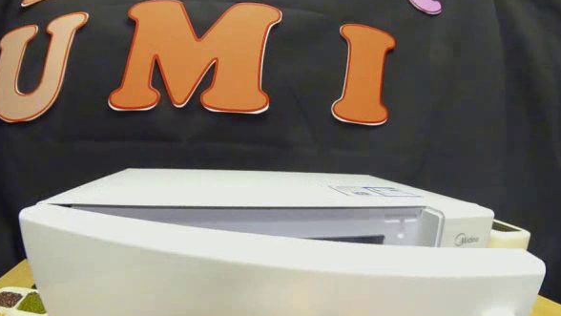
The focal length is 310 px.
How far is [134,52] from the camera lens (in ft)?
2.05

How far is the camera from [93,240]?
0.441 ft

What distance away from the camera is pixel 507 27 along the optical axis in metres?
0.88

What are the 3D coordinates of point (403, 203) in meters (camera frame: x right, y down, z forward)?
(0.105, 0.043, 0.243)

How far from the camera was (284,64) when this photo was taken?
0.70m

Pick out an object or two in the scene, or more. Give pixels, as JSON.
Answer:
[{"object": "microwave", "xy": [247, 189]}]

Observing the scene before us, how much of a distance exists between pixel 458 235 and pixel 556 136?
0.90 metres

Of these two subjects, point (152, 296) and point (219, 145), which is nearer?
point (152, 296)

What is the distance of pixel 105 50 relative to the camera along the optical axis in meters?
0.61

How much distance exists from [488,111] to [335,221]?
0.93 meters

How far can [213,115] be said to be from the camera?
674mm

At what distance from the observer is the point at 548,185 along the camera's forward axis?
27.96 inches

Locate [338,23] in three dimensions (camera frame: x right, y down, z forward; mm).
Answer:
(137, -409, 729)

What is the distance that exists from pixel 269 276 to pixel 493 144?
1029 mm

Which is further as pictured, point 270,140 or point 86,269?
point 270,140

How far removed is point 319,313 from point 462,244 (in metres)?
0.18

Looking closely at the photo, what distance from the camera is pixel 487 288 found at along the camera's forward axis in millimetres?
117

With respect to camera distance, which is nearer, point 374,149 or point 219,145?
point 219,145
